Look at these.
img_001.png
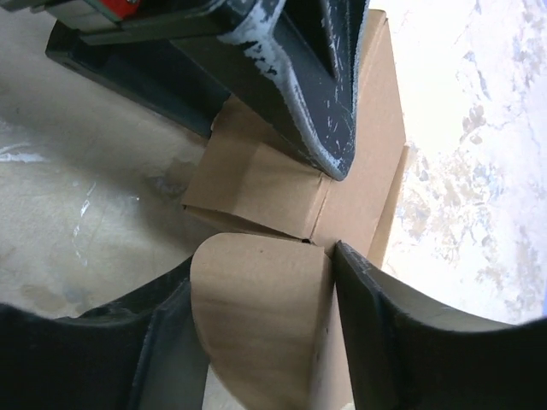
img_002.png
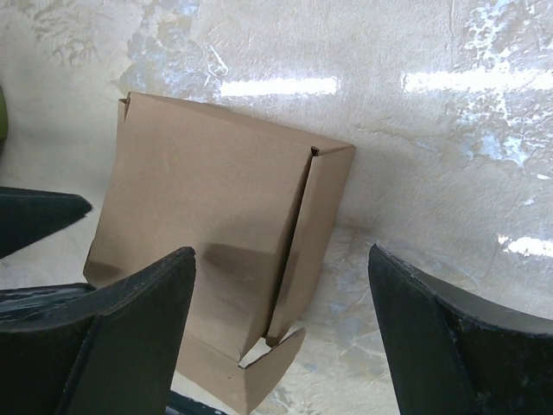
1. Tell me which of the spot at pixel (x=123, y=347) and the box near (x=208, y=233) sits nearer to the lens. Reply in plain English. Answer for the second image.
Of the box near (x=208, y=233) and the spot at pixel (x=123, y=347), the one nearer the lens is the spot at pixel (x=123, y=347).
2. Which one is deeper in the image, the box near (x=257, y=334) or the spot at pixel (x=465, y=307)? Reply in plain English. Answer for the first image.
Of the spot at pixel (x=465, y=307) and the box near (x=257, y=334), the one sitting further away is the spot at pixel (x=465, y=307).
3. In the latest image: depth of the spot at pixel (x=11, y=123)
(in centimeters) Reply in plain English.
The distance from the camera to the spot at pixel (x=11, y=123) is 32.4 cm.
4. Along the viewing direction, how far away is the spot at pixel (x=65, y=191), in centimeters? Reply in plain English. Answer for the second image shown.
The spot at pixel (x=65, y=191) lies at roughly 31.2 cm from the camera.
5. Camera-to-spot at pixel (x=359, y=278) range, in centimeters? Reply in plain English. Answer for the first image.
The camera sees the spot at pixel (x=359, y=278) at a depth of 10.3 cm.
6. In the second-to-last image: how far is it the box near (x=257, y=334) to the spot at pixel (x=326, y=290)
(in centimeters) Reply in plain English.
The box near (x=257, y=334) and the spot at pixel (x=326, y=290) sit about 2.8 cm from each other.
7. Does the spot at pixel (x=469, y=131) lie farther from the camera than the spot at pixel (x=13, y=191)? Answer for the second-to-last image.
Yep.
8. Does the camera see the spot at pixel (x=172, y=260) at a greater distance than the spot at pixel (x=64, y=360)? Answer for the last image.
Yep.
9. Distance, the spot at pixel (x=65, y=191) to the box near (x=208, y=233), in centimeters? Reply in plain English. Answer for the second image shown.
Going straight from the spot at pixel (x=65, y=191) to the box near (x=208, y=233) covers 22.9 cm.
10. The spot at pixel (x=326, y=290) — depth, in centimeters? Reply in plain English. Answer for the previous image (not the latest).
In camera coordinates, the spot at pixel (x=326, y=290) has a depth of 11.9 cm.
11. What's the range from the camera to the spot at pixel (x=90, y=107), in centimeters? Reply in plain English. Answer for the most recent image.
The spot at pixel (x=90, y=107) sits 27.3 cm from the camera.
